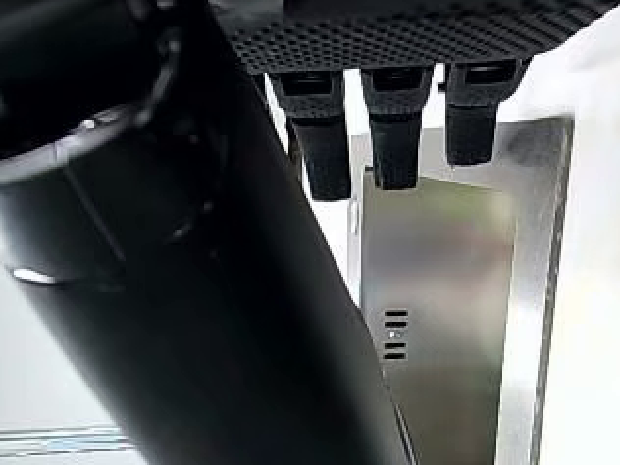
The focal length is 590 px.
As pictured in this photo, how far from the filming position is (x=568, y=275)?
0.163 m

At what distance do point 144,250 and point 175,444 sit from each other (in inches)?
0.98

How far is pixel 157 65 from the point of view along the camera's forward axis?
0.053m

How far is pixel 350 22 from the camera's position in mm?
67

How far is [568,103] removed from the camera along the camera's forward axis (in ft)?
0.554

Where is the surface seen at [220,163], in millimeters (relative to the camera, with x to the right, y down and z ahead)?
(-8, -6, 55)

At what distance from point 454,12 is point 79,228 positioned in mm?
44

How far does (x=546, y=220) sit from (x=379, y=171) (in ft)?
0.185

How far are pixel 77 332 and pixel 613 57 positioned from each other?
0.465ft

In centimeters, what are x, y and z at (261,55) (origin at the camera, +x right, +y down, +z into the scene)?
(-0.6, -2.3, 8.0)

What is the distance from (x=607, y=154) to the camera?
147mm

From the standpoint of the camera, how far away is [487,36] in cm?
7.2

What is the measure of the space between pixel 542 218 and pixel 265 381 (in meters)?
0.135

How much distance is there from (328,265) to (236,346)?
0.015 metres

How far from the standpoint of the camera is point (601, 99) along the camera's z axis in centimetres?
15.2

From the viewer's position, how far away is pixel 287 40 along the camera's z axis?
0.074m

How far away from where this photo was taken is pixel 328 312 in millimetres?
67

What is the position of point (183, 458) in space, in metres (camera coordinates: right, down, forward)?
(-0.014, 0.026, 0.067)
